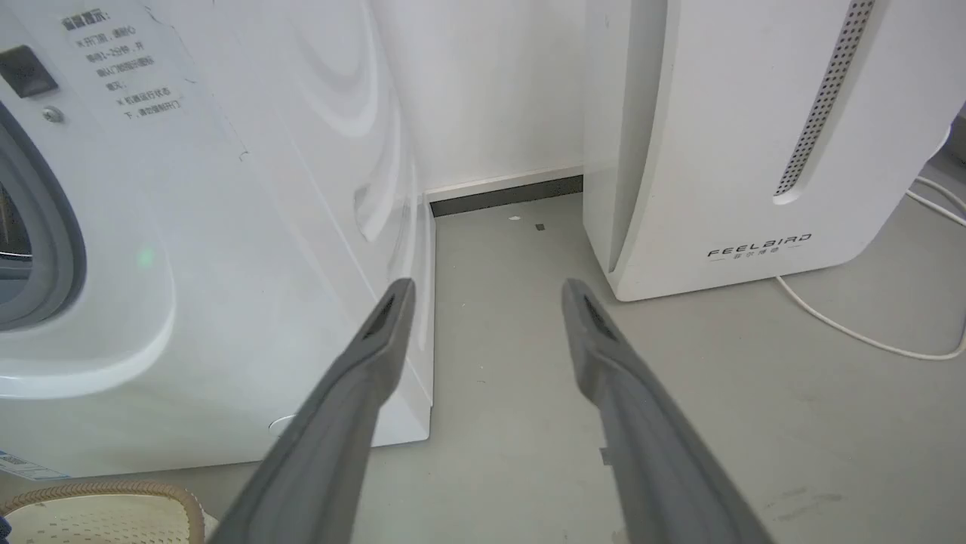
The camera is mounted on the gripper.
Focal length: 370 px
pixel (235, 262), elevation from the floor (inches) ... 14.0
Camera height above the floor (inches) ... 19.4
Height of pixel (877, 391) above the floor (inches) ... 0.0
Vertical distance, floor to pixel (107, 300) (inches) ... 13.0
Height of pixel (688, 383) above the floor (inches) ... 0.0
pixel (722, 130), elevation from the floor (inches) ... 11.6
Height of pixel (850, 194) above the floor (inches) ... 6.8
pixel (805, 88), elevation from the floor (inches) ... 12.8
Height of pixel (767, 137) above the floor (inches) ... 10.9
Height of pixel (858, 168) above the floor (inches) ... 8.3
